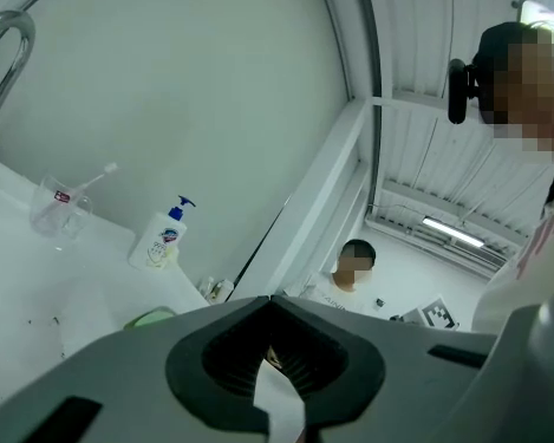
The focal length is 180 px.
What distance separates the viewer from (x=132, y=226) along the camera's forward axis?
0.538m

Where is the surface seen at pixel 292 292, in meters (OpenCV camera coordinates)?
(0.093, 0.423, 1.033)

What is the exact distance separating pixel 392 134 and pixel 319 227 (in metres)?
1.586

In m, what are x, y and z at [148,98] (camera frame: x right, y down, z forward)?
(-0.402, -0.382, 0.404)

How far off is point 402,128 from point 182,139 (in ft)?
7.990

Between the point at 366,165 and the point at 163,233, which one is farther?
the point at 366,165

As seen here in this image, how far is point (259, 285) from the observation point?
3.908 ft

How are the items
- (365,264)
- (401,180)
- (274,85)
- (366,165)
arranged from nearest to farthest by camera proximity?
(274,85) → (365,264) → (366,165) → (401,180)

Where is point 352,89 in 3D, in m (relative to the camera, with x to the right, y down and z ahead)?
(0.760, -1.277, 1.417)

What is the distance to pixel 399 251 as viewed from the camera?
366.8 centimetres

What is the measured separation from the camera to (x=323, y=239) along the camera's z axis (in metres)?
2.174

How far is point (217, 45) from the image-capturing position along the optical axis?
0.471 m

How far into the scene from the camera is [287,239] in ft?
4.080

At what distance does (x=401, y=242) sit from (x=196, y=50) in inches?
184.50

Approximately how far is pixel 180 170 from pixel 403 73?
2126 millimetres

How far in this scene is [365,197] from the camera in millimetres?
3063

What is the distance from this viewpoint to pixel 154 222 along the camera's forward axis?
1.130 ft

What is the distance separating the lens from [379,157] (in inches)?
89.62

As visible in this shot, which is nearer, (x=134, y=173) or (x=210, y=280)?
(x=134, y=173)

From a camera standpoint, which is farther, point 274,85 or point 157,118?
point 274,85

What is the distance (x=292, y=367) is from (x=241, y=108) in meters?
0.863

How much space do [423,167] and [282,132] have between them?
239.7 cm

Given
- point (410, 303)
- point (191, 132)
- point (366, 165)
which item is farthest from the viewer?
point (410, 303)
